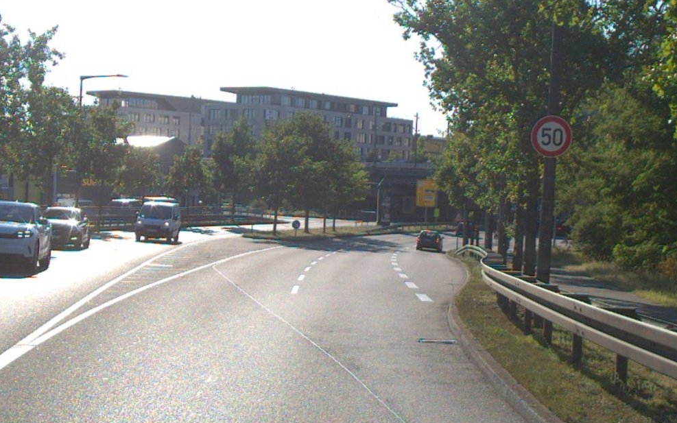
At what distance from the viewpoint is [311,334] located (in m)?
15.4

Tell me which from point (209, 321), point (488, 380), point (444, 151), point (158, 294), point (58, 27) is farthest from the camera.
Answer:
point (444, 151)

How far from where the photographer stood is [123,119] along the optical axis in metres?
71.1

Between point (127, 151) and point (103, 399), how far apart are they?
61.9 metres

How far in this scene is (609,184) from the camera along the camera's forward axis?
40.8 metres

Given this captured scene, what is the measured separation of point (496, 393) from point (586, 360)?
1631mm

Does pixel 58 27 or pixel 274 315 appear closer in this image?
pixel 274 315

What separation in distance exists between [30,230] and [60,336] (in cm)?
1374

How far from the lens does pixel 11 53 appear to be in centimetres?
4476

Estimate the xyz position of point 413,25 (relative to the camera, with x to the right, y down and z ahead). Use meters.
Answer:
(1.50, -3.55, 22.31)

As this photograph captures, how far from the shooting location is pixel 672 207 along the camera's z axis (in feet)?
130

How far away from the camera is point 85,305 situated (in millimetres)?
17924

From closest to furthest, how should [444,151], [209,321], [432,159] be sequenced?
1. [209,321]
2. [444,151]
3. [432,159]

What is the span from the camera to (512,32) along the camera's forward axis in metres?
20.5

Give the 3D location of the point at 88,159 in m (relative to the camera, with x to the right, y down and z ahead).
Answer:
(-15.91, -3.17, 69.78)

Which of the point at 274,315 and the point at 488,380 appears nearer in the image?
the point at 488,380

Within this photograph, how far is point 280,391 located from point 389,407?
1.14 m

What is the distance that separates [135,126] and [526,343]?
197 feet

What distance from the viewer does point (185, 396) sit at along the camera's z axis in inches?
371

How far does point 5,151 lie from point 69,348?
37773 millimetres

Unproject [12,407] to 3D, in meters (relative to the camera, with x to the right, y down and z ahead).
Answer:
(-2.54, 1.45, 8.47)

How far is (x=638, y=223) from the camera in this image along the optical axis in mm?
43291

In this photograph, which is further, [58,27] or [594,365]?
[58,27]
